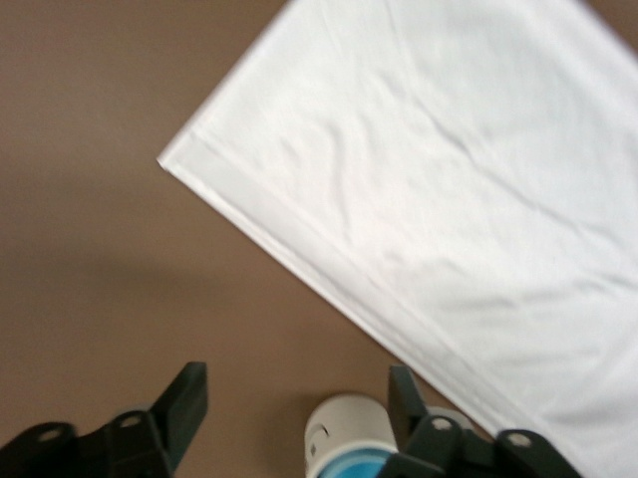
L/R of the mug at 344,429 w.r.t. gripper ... right
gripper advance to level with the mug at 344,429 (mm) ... 145
